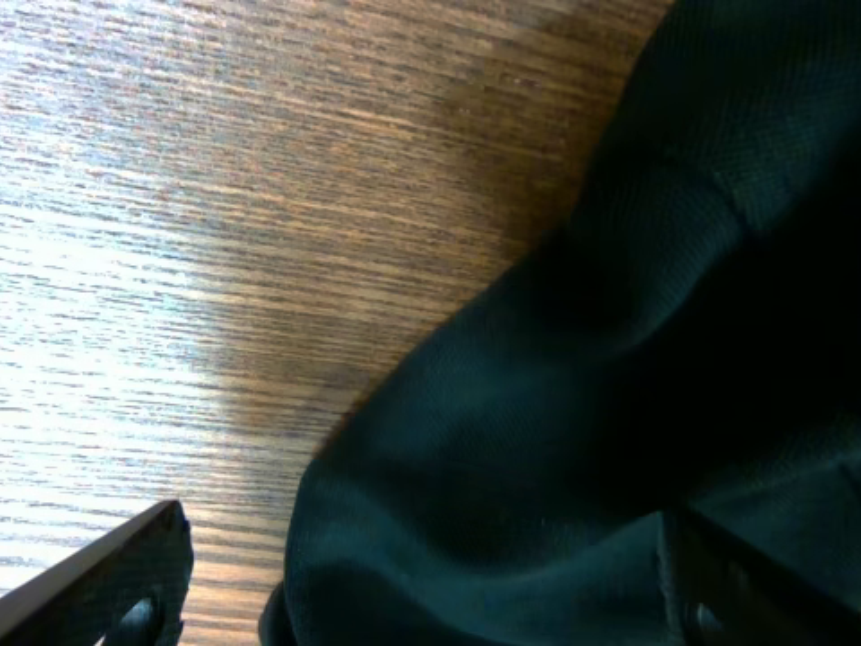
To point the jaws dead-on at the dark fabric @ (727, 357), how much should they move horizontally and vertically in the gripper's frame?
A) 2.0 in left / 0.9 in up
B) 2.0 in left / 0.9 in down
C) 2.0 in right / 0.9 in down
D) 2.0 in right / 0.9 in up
D
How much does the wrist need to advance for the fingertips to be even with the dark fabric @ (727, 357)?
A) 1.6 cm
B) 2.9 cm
A
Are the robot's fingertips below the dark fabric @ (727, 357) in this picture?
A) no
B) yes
B
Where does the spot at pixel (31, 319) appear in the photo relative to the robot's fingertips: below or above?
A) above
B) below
A
